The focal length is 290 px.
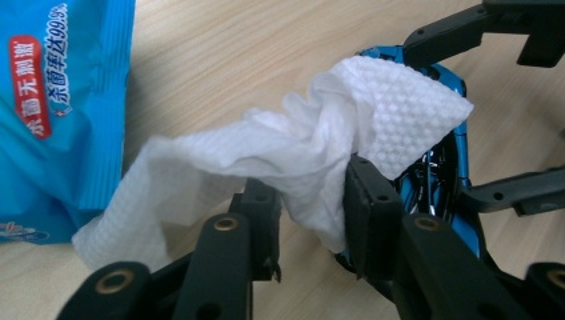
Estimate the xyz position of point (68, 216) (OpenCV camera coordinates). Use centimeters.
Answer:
(-7.9, 2.1, 10.6)

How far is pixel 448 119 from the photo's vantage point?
98 millimetres

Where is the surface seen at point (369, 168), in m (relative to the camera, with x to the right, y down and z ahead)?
(0.026, 0.003, 0.086)

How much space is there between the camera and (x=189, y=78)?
17.0 cm

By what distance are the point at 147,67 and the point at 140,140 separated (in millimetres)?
47

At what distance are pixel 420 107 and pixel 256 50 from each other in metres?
0.120

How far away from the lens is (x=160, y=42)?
0.176 meters

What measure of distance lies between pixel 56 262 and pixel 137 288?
0.344 ft

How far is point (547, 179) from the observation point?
0.358 feet

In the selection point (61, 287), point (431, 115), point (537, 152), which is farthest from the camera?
point (537, 152)

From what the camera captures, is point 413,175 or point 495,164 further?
point 495,164

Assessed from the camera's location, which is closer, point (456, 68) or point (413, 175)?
point (413, 175)

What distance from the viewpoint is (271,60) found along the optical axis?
0.183m

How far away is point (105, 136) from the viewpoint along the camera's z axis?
11.2 centimetres

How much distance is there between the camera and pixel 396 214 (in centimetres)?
6.9

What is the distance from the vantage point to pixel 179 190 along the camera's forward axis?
8.6cm

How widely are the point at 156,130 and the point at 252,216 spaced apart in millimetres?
106
